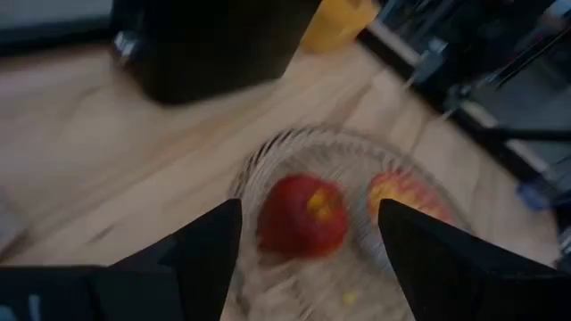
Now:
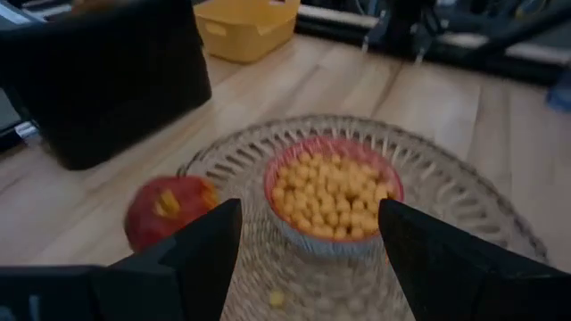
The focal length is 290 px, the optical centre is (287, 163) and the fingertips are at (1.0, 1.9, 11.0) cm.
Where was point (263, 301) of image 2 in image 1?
[335, 298]
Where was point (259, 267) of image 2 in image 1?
[333, 267]
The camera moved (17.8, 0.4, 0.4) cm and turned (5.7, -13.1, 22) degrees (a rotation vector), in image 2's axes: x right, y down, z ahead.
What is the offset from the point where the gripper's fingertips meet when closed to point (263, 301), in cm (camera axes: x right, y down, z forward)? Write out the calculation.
Match in image 1: (335, 298)
Lens distortion: small
Corrected for the turn = (335, 298) rotated by (-5.7, 13.1, -22) degrees = (472, 303)
Parallax in x = 472 − 263 = 209 px
Pixels from centre = 472 − 287 = 185 px
Depth = (focal length × move right − pixels from centre × move ahead) ÷ parallax = (290 × 17.8 − 185 × 0.4) ÷ 209 = (5162 − 74) ÷ 209 = 5088 ÷ 209 = 24.3 cm
Right of the camera = (x − centre x) × depth ÷ focal length = (263 − 287) × 24.3 ÷ 290 = -2.0 cm
Down from the camera = (y − centre y) × depth ÷ focal length = (301 − 163) × 24.3 ÷ 290 = 11.6 cm
Offset = (right, down, depth) − fingertips = (-2.0, 11.6, 24.3) − (1.0, 1.9, 11.0) = (-3.0, 9.7, 13.3) cm
Between the fingers? no
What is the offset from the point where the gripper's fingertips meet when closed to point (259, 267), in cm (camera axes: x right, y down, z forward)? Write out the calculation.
Match in image 1: (333, 267)
Lens distortion: small
Corrected for the turn = (333, 267) rotated by (-5.7, 13.1, -22) degrees = (454, 269)
Parallax in x = 454 − 259 = 195 px
Pixels from centre = 454 − 287 = 167 px
Depth = (focal length × move right − pixels from centre × move ahead) ÷ parallax = (290 × 17.8 − 167 × 0.4) ÷ 195 = (5162 − 66.8) ÷ 195 = 5095.2 ÷ 195 = 26.1 cm
Right of the camera = (x − centre x) × depth ÷ focal length = (259 − 287) × 26.1 ÷ 290 = -2.5 cm
Down from the camera = (y − centre y) × depth ÷ focal length = (267 − 163) × 26.1 ÷ 290 = 9.4 cm
Offset = (right, down, depth) − fingertips = (-2.5, 9.4, 26.1) − (1.0, 1.9, 11.0) = (-3.5, 7.5, 15.1) cm
Between the fingers? no
